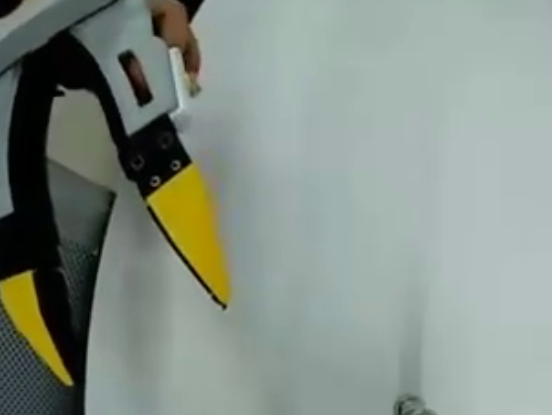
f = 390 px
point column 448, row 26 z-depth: 11.3 inches
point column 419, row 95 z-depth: 10.1 inches
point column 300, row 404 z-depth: 7.4 inches
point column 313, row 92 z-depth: 10.9 inches
